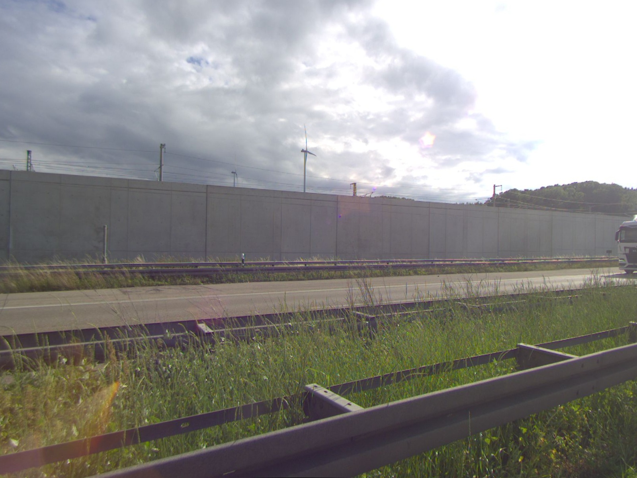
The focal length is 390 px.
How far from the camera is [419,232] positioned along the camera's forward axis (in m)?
34.7

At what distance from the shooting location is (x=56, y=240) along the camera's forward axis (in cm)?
2004

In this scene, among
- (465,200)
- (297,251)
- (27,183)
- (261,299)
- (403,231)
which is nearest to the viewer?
(261,299)

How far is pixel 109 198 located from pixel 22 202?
397 centimetres

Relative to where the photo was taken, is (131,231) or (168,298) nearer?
(168,298)

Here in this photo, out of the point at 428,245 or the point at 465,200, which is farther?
the point at 465,200

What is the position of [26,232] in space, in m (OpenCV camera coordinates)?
(-14.87, -0.33, 19.31)

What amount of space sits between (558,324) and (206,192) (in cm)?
2191

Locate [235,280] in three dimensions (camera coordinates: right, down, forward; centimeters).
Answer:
(-395, 186, 1835)

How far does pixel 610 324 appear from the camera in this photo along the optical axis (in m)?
4.83

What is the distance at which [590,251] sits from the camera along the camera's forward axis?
140 feet

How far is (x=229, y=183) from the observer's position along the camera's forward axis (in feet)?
82.7

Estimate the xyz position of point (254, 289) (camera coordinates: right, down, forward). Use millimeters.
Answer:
(-2270, 1728, 13732)

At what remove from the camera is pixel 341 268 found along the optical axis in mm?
22870

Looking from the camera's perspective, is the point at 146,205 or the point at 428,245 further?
the point at 428,245

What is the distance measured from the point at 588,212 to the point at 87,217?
55618 millimetres

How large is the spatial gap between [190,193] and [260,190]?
4807mm

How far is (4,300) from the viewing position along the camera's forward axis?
10.6m

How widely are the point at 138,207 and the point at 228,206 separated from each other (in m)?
5.42

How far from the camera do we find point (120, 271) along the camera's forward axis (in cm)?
1636

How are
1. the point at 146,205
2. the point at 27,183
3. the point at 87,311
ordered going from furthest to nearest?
the point at 146,205
the point at 27,183
the point at 87,311

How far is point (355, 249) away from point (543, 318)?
26.1 meters

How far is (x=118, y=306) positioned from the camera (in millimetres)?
9542
